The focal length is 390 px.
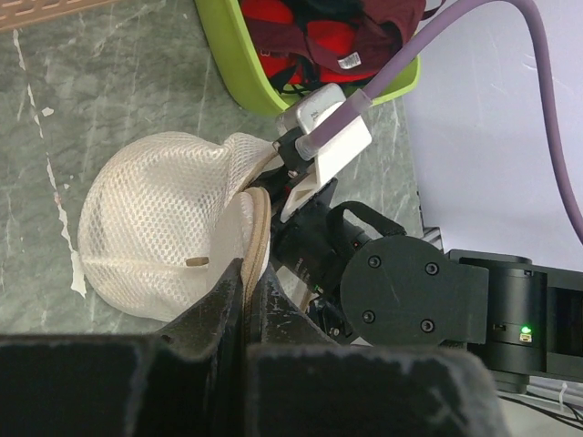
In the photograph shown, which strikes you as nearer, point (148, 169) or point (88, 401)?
point (88, 401)

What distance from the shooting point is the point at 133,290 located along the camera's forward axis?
301 mm

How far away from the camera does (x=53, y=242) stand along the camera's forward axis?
0.982 feet

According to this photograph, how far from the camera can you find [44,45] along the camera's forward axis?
0.991 feet

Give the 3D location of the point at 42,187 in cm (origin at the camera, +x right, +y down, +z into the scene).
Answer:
(-19.5, -2.5, 29.6)

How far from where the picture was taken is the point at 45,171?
29.8cm

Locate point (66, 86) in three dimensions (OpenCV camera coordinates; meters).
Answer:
(-0.185, -0.109, 0.313)

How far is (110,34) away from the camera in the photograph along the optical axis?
1.119ft

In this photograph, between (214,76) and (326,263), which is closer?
(326,263)

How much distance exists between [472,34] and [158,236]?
25.50 inches

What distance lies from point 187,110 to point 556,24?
568 millimetres

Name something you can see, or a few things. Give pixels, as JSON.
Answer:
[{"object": "mesh", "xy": [159, 228]}]

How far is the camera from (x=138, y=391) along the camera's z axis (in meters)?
0.032

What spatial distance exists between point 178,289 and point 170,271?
0.014 metres

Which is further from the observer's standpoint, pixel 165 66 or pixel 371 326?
pixel 165 66

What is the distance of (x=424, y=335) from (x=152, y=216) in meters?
0.201

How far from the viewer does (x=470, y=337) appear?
7.74 inches

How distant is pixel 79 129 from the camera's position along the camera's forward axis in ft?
1.044
